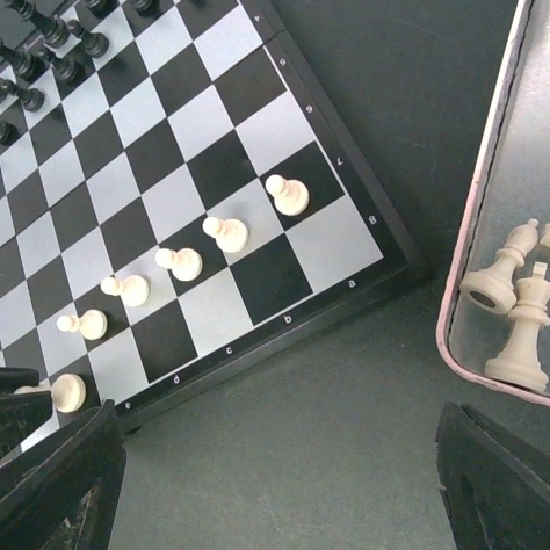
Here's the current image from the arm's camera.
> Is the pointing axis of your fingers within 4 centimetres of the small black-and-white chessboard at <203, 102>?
Nope
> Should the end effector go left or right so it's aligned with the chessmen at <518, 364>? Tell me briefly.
Right, that's it.
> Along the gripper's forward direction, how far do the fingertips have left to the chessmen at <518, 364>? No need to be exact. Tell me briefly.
Close to 6 centimetres.
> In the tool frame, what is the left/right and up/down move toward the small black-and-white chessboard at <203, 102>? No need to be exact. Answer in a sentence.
The alignment correction needed for the small black-and-white chessboard at <203, 102> in the gripper's own frame is 4 centimetres left and 5 centimetres up.
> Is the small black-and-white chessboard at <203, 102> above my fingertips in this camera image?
Yep.
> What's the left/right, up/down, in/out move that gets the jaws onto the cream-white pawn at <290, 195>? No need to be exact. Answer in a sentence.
1 centimetre to the right, 2 centimetres up and 12 centimetres forward to get there.
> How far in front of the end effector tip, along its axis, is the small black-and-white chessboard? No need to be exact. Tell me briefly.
Roughly 18 centimetres.
